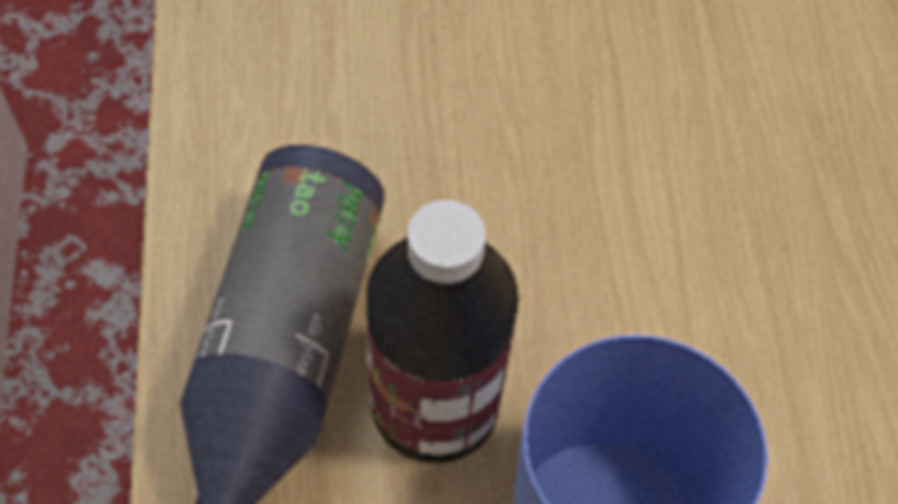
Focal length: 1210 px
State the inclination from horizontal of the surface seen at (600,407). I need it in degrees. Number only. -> 86
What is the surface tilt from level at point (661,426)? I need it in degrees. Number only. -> 86
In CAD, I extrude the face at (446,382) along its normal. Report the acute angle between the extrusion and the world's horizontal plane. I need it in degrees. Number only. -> 0
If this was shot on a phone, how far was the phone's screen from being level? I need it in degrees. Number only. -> 30
